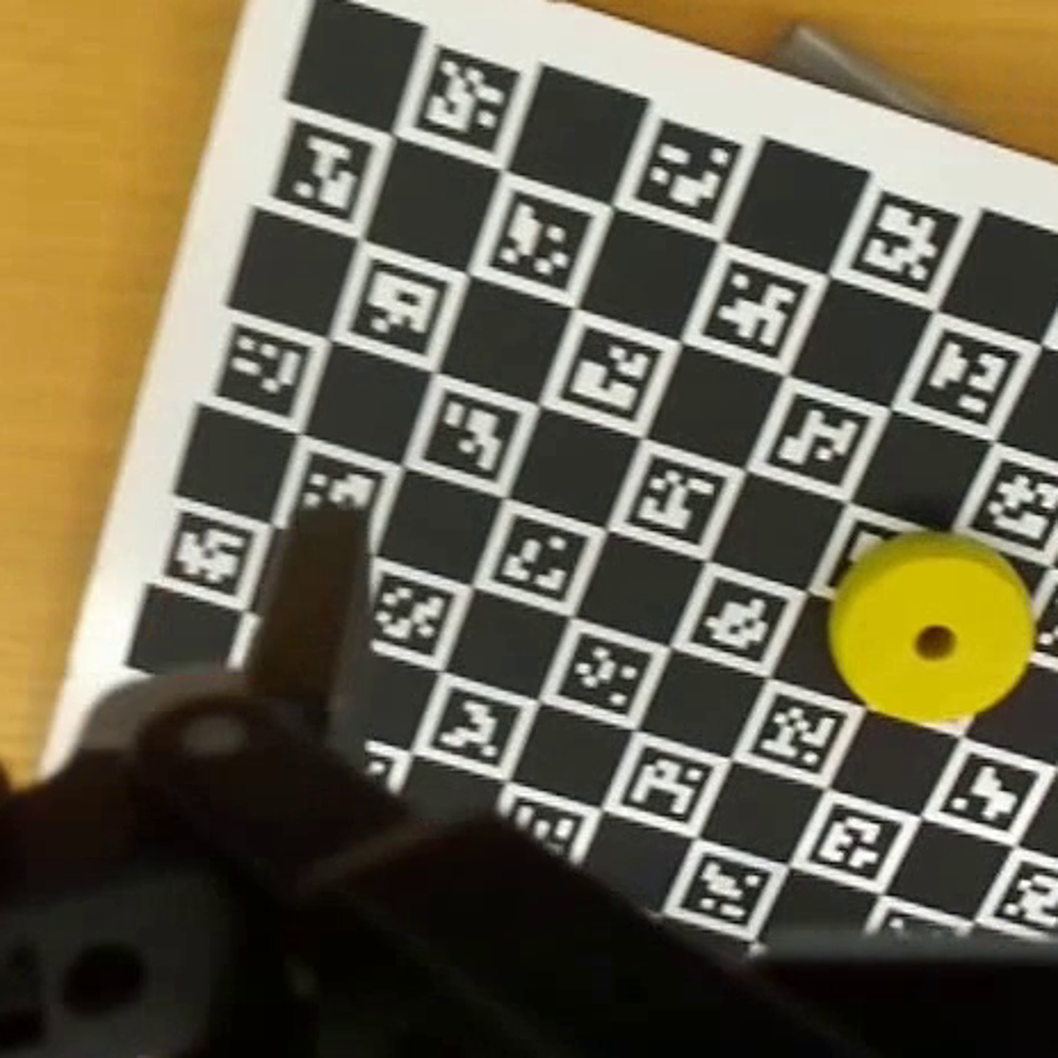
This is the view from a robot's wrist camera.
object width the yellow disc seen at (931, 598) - 3.7 cm.
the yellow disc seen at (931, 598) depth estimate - 30.6 cm.
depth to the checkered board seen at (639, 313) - 29.9 cm.
